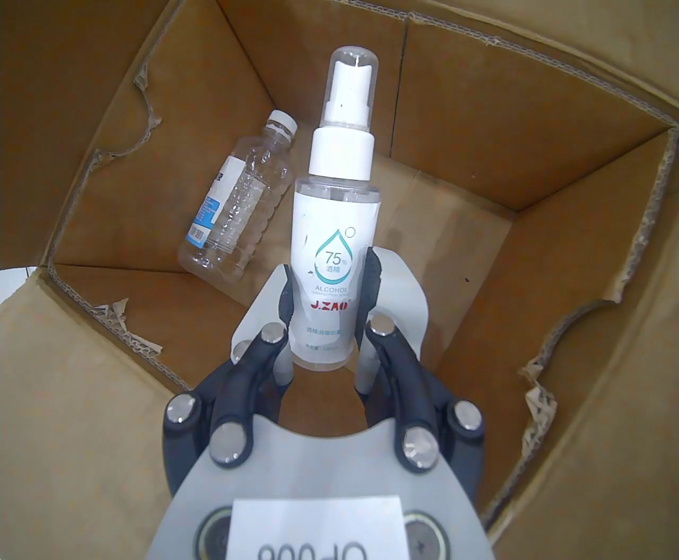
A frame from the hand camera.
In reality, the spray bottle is 0.037 m wide.
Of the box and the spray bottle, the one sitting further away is the box.
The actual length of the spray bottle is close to 0.144 m.
